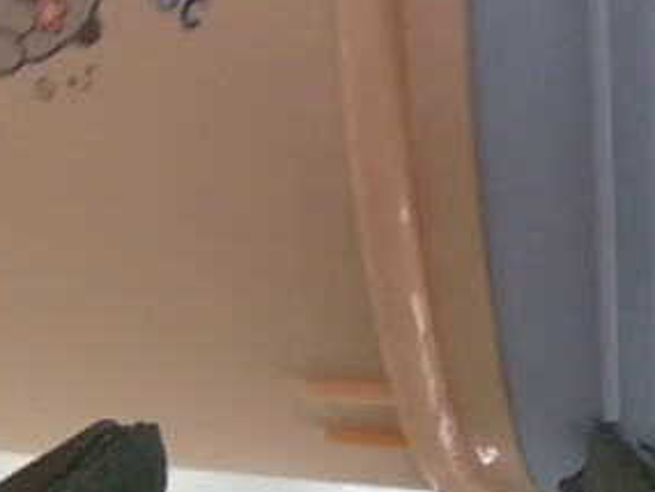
### I'd like the distance from the camera to the spot at pixel <435, 339>. In m, please.
0.159 m

### depth of the spot at pixel <214, 14>
In m, please.
0.164 m

### Hey, which is nearer the camera, the spot at pixel <164, 405> or the spot at pixel <504, 343>?
the spot at pixel <504, 343>

### Depth reading at the spot at pixel <42, 477>, in m?
0.115 m

### Which is more close to camera, the spot at pixel <571, 12> or the spot at pixel <171, 203>?
the spot at pixel <571, 12>

### Could you work out the distance between the spot at pixel <571, 12> and the spot at pixel <214, 14>, in m?
0.057 m

### distance the spot at pixel <504, 343> and the spot at pixel <435, 339>
In m, please.
0.011 m

